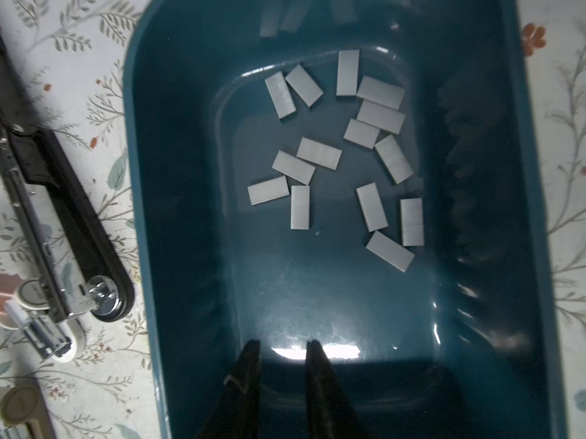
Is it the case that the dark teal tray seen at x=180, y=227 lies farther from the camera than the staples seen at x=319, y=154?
No
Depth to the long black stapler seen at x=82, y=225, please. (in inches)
Its depth is about 7.1 in.
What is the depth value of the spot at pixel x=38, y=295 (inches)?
The depth is 7.3 in.
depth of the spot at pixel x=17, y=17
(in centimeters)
Roughly 19.3 cm from the viewpoint.
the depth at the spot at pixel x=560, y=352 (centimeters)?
Roughly 9.3 cm from the viewpoint.
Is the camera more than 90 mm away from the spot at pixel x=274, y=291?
Yes
